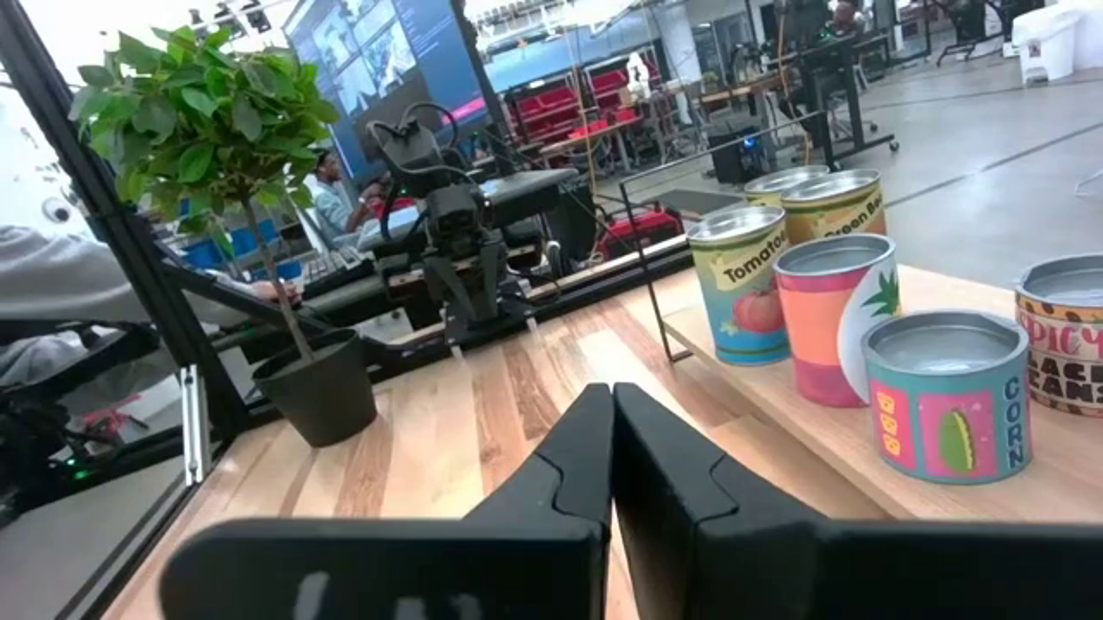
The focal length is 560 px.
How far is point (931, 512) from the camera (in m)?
0.235
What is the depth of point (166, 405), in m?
0.822
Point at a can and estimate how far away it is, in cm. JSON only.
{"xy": [943, 355], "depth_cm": 25.6}
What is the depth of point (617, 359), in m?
0.572
